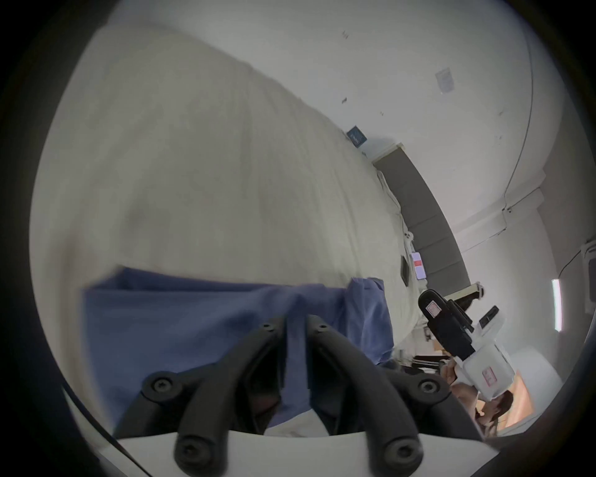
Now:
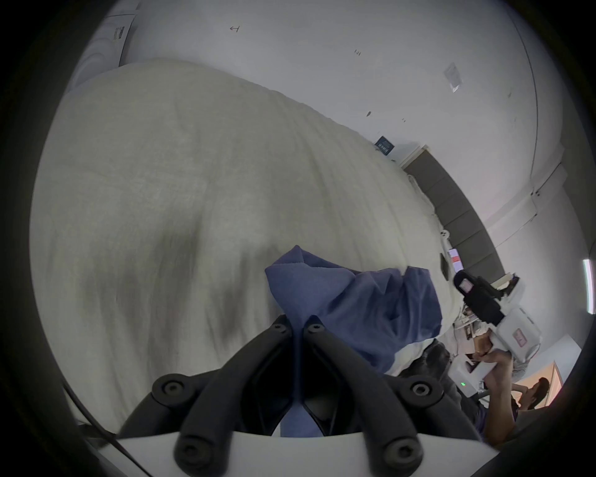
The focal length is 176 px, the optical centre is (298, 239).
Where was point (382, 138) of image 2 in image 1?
[355, 128]
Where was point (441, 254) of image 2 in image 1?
[403, 257]
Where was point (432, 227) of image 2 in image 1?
[396, 227]
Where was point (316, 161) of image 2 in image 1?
[254, 134]
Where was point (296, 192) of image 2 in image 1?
[203, 168]
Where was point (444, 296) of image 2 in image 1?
[401, 304]
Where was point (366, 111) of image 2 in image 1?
[342, 96]
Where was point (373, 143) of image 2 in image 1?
[344, 132]
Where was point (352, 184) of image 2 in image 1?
[299, 167]
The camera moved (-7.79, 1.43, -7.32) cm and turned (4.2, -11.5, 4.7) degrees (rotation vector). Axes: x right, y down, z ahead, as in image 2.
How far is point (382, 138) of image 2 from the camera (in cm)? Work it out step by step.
Same point in image 1: (355, 128)
Lens distortion: too large to triangulate
Depth by eye ≈ 110.1 cm
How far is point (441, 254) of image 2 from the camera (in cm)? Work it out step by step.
Same point in image 1: (403, 257)
Lens distortion: too large to triangulate
Depth by eye ≈ 69.9 cm
